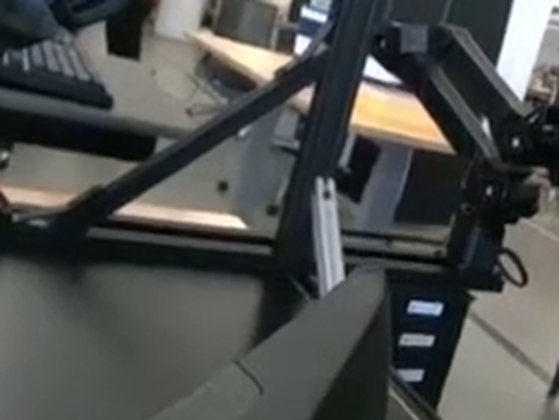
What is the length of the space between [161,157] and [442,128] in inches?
15.70

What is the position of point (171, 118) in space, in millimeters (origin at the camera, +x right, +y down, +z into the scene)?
(-147, -131, 1147)

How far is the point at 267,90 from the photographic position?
779 millimetres

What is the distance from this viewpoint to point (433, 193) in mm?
4695

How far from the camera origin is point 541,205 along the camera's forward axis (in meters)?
0.928

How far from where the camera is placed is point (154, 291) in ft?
2.320

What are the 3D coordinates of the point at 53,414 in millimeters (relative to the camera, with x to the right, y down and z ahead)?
(-126, 117, 489)

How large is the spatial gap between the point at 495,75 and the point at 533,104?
0.278 feet

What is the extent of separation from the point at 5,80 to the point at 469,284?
0.637m

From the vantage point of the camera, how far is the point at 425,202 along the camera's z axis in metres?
4.715

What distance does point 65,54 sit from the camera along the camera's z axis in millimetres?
1291

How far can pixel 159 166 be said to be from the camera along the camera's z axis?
768 millimetres

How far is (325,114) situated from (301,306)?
194 mm

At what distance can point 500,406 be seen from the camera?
2718 mm

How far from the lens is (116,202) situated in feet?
2.493

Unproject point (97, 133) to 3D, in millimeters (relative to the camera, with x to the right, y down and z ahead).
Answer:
(-230, -102, 1072)

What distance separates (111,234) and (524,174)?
0.456m
